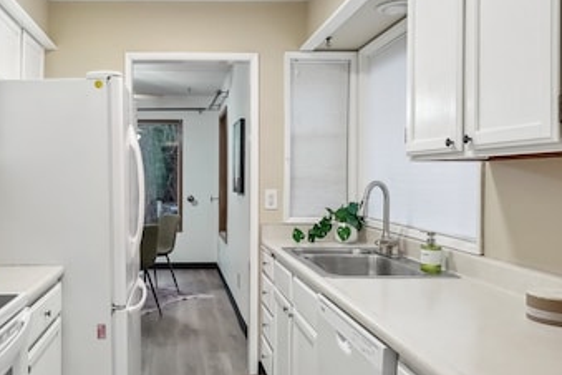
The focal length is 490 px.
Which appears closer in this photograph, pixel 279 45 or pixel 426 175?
pixel 426 175

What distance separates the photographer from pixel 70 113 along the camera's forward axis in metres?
2.04

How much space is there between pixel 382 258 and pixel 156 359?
178 cm

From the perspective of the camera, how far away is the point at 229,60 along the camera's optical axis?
126 inches

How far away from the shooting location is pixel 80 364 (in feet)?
6.81

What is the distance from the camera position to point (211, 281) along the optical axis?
242 inches

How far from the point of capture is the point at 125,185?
2102mm

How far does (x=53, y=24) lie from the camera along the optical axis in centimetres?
298

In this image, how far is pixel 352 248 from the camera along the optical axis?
271 centimetres

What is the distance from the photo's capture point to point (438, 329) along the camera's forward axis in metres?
1.33

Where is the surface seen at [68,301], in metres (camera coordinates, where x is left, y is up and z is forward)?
(0.95, -0.51, 2.05)

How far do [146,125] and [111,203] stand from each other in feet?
16.4

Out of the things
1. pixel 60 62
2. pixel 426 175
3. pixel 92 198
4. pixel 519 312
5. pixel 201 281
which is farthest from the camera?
pixel 201 281

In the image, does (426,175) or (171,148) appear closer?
(426,175)

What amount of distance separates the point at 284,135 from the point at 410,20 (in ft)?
4.82

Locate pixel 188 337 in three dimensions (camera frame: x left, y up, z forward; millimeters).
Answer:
(761, -1212, 3870)

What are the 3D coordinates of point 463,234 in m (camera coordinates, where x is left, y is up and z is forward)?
(-0.73, -0.19, 2.19)

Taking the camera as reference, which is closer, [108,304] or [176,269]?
[108,304]

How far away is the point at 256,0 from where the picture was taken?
3.22 metres

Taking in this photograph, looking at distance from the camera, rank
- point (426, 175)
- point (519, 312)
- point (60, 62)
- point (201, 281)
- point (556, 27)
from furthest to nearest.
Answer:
point (201, 281), point (60, 62), point (426, 175), point (519, 312), point (556, 27)

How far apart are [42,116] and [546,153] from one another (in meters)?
1.85

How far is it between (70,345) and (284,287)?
1079 mm

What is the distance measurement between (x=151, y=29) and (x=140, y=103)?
145 inches
